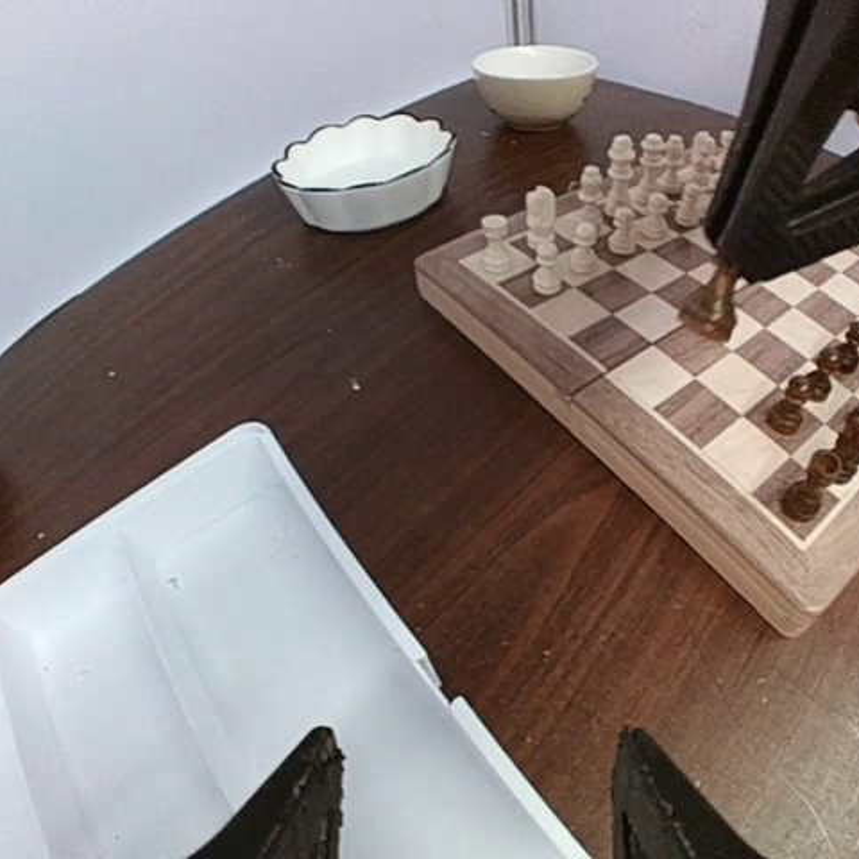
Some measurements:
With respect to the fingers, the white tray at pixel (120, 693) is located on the left.
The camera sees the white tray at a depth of 21.6cm.
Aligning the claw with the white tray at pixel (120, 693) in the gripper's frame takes 15.4cm left and 9.9cm down.
